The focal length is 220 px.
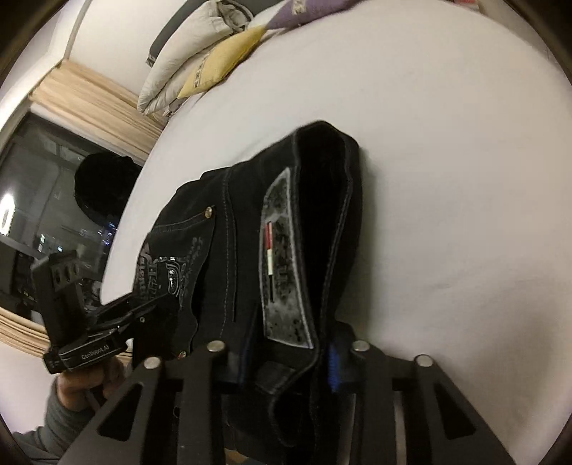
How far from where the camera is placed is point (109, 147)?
1701 millimetres

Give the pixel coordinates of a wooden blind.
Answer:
[100,106]

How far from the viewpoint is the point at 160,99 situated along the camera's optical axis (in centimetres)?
134.2

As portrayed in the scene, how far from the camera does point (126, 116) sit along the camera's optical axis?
1.766 metres

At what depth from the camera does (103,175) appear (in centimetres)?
149.6

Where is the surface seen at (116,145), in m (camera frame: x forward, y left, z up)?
(1.741, 1.913, 1.162)

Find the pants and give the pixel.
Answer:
[286,232]

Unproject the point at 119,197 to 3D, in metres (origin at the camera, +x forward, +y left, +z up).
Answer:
(1.661, 1.604, 0.494)

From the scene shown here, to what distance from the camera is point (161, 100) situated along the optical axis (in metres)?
1.349

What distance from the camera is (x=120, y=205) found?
66.37 inches

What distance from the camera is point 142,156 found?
6.496 ft

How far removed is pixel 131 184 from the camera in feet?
5.625
